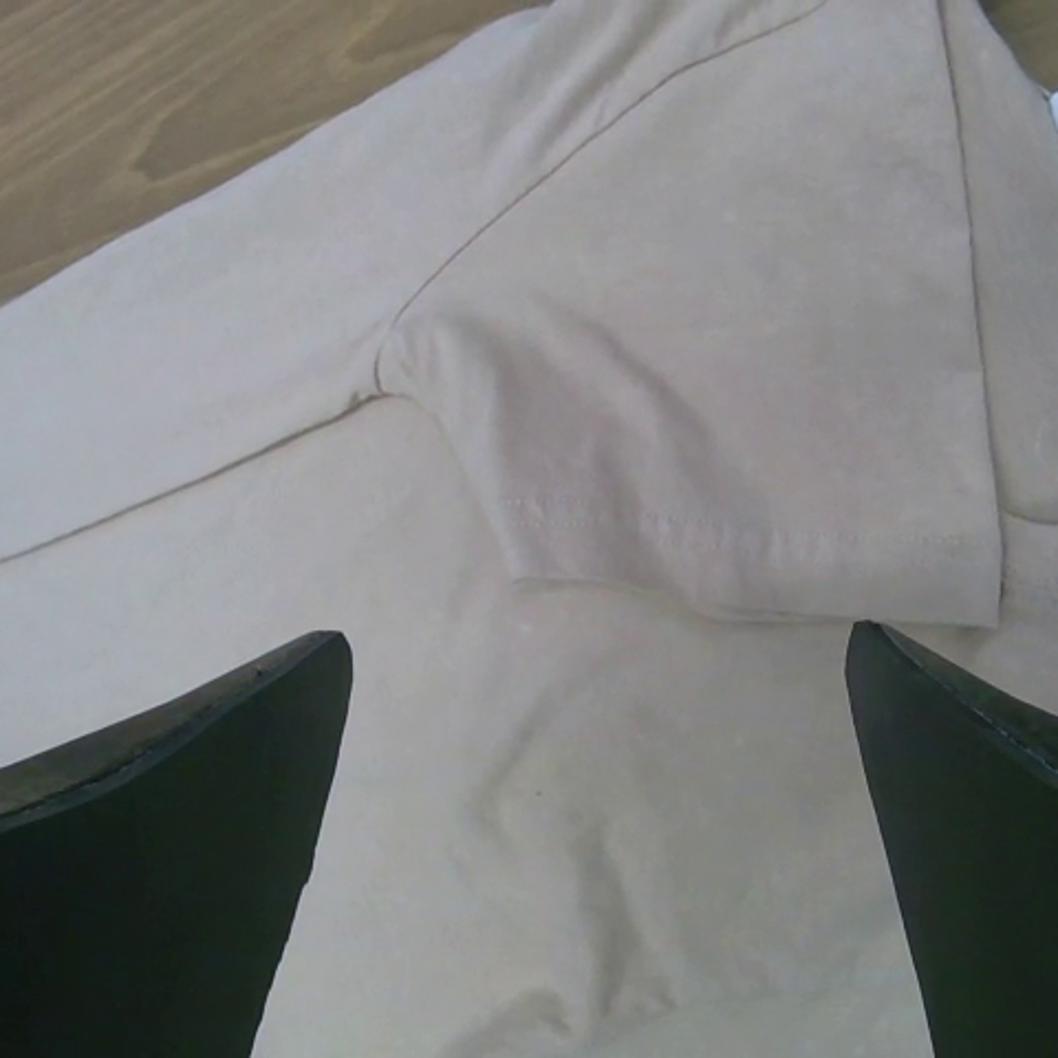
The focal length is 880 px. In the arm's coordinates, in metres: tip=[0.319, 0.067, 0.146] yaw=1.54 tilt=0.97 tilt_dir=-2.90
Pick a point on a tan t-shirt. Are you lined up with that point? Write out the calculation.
Tan t-shirt: at (757, 318)
Going straight down, the gripper lands at: (757, 615)
Offset right in the image ≈ 0.002 m
Offset up in the image ≈ 0.088 m
Image right, in the arm's axes = (cos(yaw), sin(yaw)) = (cos(1.54), sin(1.54)) = (0.031, 1.000)
Image up, in the arm's axes = (-sin(yaw), cos(yaw)) = (-1.000, 0.031)
Move = offset right * image right + offset up * image up = 0.002 * (0.031, 1.000) + 0.088 * (-1.000, 0.031) = (-0.088, 0.005) m
New position = tip + move = (0.319, 0.067) + (-0.088, 0.005) = (0.231, 0.072) m
Distance to move = sqrt((-0.088)^2 + 0.005^2) = 0.088 m
Lined up (within 0.02 m)? 0.088 >= 0.02, so no
